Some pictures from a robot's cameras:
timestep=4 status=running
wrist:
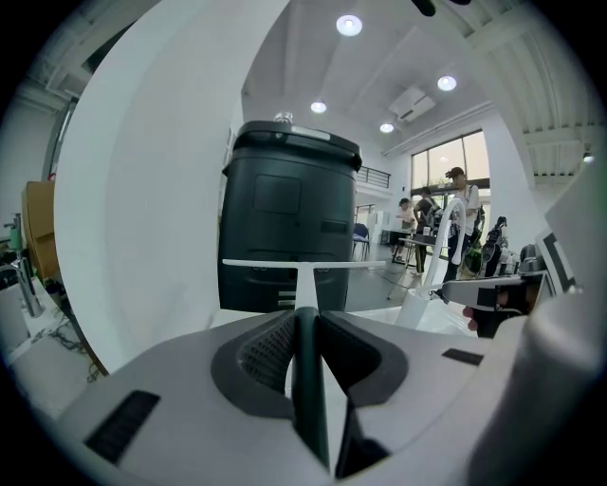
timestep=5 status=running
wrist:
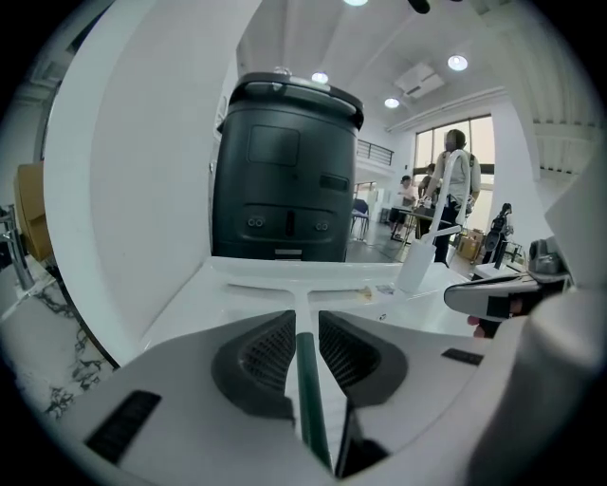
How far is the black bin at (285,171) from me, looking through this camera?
~0.42m
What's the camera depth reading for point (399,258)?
~1.85m
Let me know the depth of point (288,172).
~0.42m
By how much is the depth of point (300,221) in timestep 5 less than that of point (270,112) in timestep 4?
3.48m
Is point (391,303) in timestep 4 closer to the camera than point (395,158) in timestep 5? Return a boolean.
True
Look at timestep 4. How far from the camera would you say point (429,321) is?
~0.30m
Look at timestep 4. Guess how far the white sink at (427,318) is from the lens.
~0.31m
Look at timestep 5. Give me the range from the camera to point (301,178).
~0.44m
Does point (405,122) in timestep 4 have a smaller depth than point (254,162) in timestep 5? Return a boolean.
False
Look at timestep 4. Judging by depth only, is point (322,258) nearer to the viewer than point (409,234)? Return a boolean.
True
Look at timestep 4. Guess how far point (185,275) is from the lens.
~0.18m
